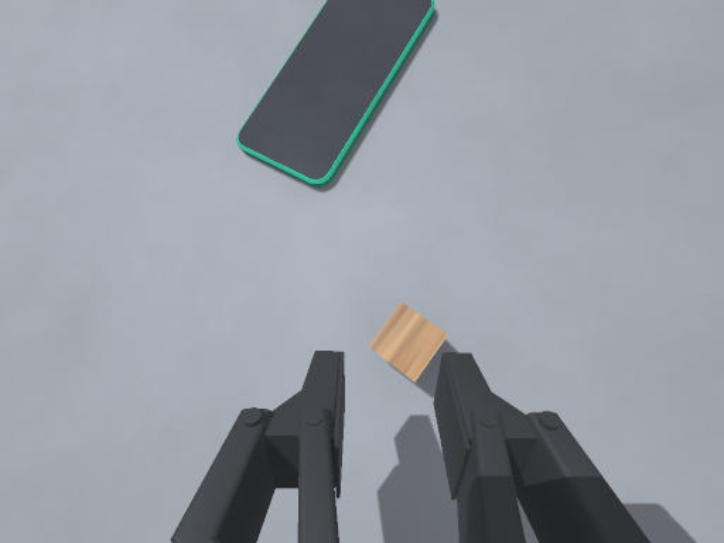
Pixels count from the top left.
**camera to pixel (157,239) distance pls
Use mm. Answer in JSON.**
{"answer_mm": 225}

**camera to the block near (407,341) distance pls
Use mm. Answer in JSON.**
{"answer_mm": 164}

**camera to pixel (284,262) distance pls
Use mm. Answer in JSON.**
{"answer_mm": 209}

